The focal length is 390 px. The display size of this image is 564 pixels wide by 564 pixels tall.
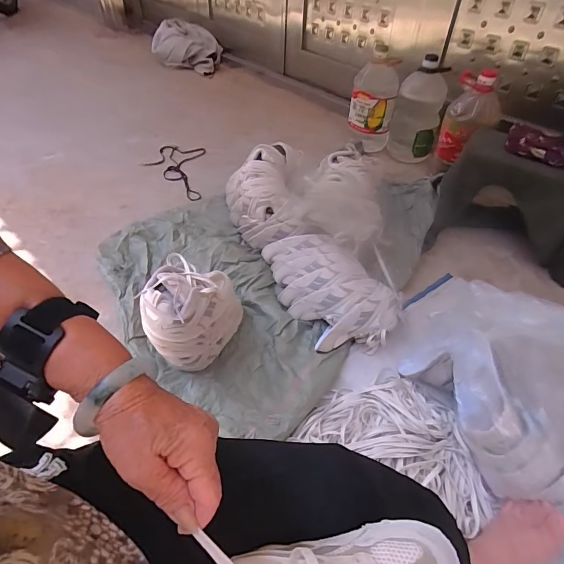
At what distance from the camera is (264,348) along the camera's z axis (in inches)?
34.67

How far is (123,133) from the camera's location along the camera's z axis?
172.8 cm

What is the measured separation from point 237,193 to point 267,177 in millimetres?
107

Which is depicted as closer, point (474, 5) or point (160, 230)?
point (160, 230)

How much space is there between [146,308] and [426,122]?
114.9 centimetres

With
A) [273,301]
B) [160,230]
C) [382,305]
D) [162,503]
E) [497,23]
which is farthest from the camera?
[497,23]

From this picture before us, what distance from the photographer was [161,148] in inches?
58.33

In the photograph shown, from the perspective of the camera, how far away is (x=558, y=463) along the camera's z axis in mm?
551

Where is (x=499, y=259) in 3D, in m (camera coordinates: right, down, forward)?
(0.587, -0.061, 1.054)

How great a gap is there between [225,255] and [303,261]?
0.709 ft

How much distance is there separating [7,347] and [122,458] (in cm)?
10.7

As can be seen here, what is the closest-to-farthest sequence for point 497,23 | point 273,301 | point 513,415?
1. point 513,415
2. point 273,301
3. point 497,23

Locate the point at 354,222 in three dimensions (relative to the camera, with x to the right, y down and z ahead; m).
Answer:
(0.169, -0.138, 0.906)

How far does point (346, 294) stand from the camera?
85.0cm

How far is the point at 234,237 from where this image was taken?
1134mm

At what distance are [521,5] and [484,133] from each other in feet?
1.48

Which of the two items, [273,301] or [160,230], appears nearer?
[273,301]

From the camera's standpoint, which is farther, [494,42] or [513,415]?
[494,42]

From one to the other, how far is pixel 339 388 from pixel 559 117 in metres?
1.13

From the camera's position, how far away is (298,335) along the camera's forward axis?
2.953 ft

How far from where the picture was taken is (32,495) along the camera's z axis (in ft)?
0.94

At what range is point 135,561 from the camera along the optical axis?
0.30m

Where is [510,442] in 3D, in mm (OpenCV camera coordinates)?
(340, 238, 581)
